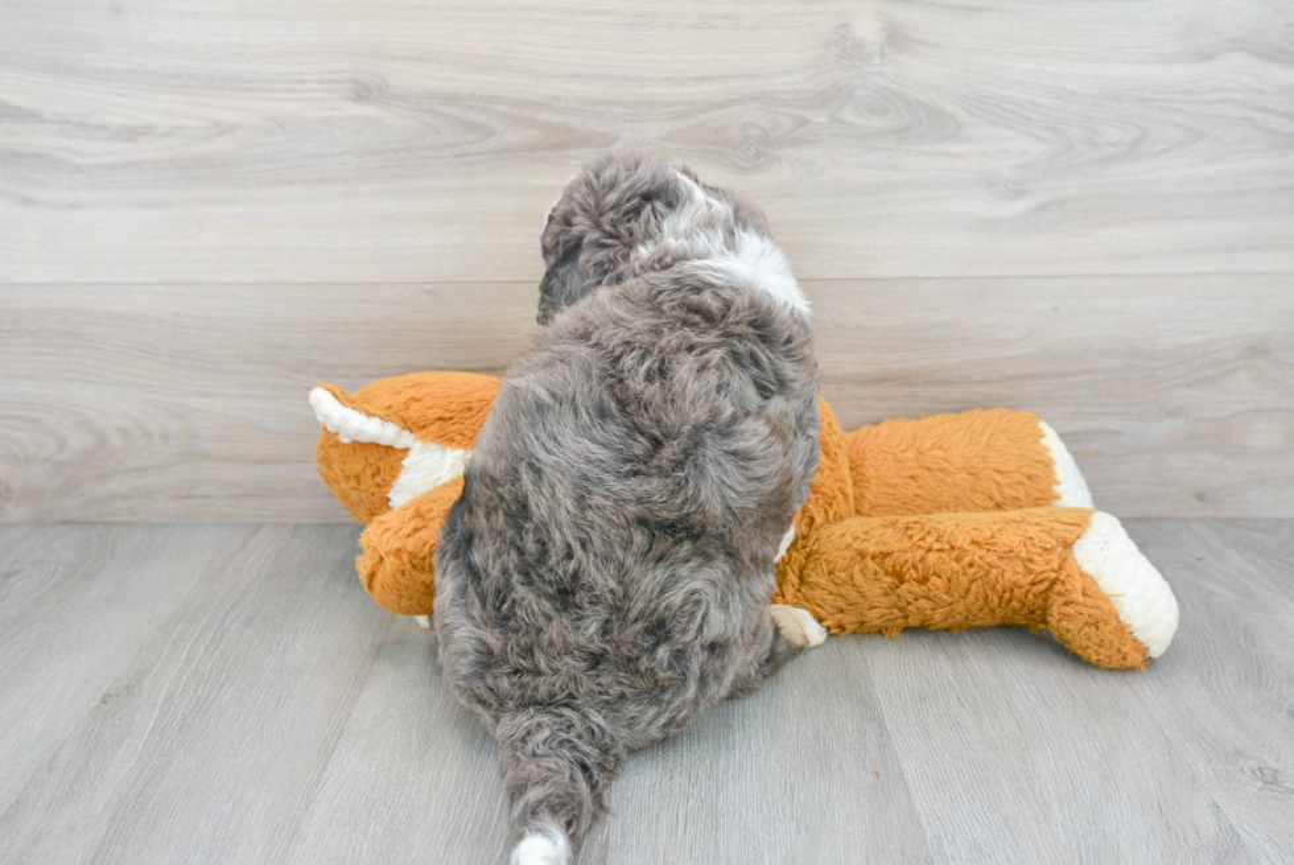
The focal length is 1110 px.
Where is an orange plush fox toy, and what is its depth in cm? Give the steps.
Position in the image: (845, 538)
Edge pixels: (324, 458), (1162, 577)
Span in the image = sqrt((1162 - 324)**2 + (577 - 458)**2) = 846 px
Real span ~ 55.0 cm
Distance from the camera = focal length * real span / span in the image = 1110 * 55.0 / 846 = 72.2 cm
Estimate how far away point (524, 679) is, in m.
0.59
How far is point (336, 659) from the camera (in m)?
0.72
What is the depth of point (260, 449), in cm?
86.8
